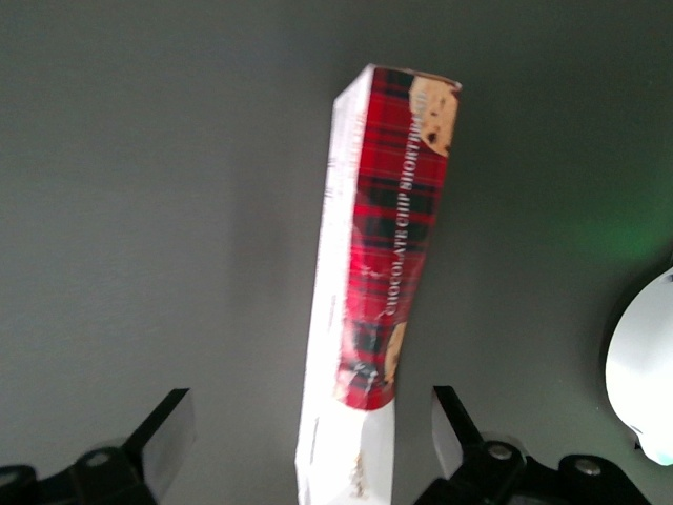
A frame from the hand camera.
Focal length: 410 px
Which is further into the scene, the spot at [209, 469] or the spot at [140, 87]?
spot at [209, 469]
camera to the spot at [249, 174] distance pls
(in inches) Number only.
9.7
What's the distance from my viewpoint to the spot at [582, 203] (inches)? Number only.
11.9
Depth-wise, which is further back, the spot at [146, 180] or the spot at [376, 204]?
spot at [146, 180]
depth of the spot at [284, 351]
(in inches) Number only.
10.7
Kindly provide the distance between the spot at [209, 469] and the spot at [249, 174]. (in inches) Number only.
7.8
